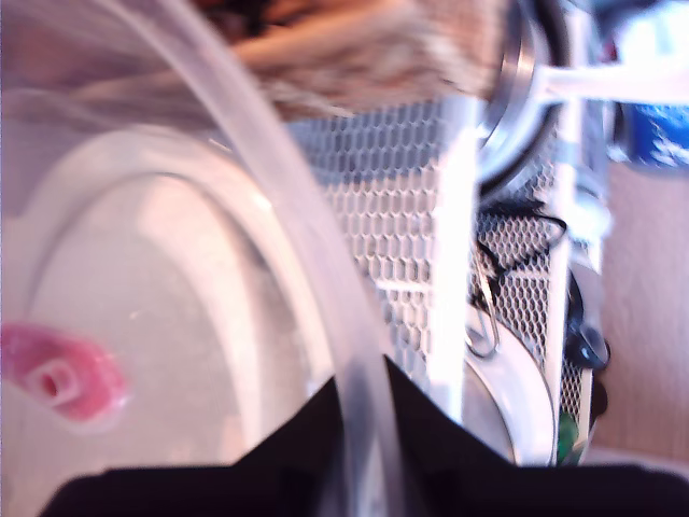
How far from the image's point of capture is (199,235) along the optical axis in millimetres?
149

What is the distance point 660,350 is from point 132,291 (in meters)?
0.956

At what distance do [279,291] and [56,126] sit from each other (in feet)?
0.377

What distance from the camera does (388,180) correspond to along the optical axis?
0.928ft

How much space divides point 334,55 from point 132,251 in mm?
105

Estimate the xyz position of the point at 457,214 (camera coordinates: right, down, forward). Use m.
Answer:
(0.053, -0.029, 0.258)

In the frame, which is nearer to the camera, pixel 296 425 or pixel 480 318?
pixel 296 425

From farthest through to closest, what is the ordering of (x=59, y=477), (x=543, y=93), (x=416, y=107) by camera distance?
(x=543, y=93) → (x=416, y=107) → (x=59, y=477)

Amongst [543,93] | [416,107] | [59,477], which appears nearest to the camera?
[59,477]

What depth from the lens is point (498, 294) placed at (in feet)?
1.890

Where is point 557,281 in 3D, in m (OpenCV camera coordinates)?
(0.222, 0.015, 0.541)

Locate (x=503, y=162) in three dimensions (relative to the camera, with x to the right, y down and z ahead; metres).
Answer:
(0.138, -0.101, 0.461)

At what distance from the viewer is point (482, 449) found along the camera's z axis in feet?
0.274

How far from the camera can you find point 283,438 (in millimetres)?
88

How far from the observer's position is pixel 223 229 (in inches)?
5.71

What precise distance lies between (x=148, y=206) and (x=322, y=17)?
88 millimetres

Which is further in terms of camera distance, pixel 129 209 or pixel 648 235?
pixel 648 235

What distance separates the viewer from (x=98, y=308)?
17.3cm

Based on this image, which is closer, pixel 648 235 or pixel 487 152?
pixel 487 152

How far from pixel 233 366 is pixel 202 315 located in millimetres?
19

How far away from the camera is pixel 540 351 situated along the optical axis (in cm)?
55.4

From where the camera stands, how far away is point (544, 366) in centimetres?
55.1

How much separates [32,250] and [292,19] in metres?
0.133
